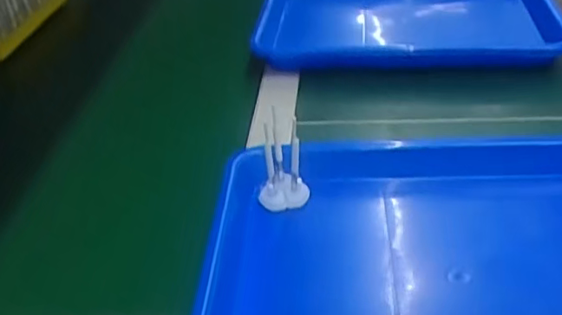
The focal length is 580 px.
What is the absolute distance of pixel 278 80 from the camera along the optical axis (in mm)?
604

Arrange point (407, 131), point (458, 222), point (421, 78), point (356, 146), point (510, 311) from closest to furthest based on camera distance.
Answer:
point (510, 311) < point (458, 222) < point (356, 146) < point (407, 131) < point (421, 78)

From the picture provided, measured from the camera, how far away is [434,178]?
1.519ft

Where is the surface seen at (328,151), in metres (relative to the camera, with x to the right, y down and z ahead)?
(0.038, -0.005, 0.473)

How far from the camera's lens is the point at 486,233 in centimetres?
41.9

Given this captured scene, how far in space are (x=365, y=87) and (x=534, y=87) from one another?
0.17 m

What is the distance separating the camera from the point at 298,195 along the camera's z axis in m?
0.45

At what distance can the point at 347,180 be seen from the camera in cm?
47.2

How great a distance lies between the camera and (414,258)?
397 millimetres

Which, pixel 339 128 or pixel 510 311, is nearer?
pixel 510 311

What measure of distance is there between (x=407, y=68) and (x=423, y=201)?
20.4cm

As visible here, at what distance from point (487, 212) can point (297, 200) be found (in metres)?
0.14

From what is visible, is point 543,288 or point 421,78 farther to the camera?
point 421,78

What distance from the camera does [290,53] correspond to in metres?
0.61

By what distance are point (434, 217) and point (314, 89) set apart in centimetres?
21.8

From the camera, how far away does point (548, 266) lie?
1.291 feet

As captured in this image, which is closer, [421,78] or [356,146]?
[356,146]

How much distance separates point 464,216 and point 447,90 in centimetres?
19.6

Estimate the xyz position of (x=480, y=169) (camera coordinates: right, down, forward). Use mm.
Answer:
(157, 9, 462)

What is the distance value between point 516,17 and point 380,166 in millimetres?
407

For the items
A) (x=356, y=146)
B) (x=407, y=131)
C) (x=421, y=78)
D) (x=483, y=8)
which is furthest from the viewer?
(x=483, y=8)

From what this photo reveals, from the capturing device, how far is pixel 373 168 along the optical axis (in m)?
0.47

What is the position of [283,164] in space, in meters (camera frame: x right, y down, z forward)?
(0.002, 0.006, 0.458)
